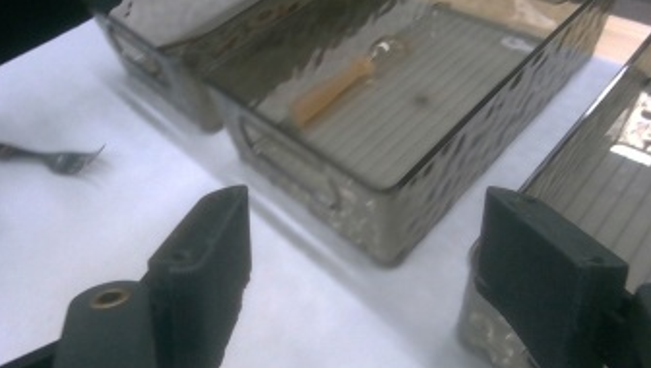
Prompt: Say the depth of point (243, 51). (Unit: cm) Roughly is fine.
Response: About 27 centimetres from the camera.

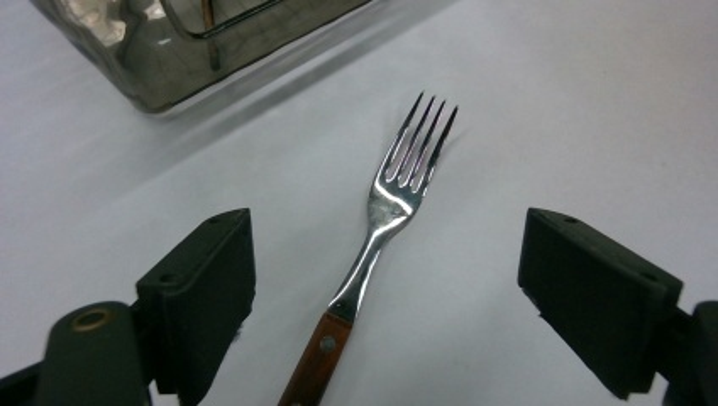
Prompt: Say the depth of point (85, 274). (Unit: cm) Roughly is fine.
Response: About 15 centimetres from the camera.

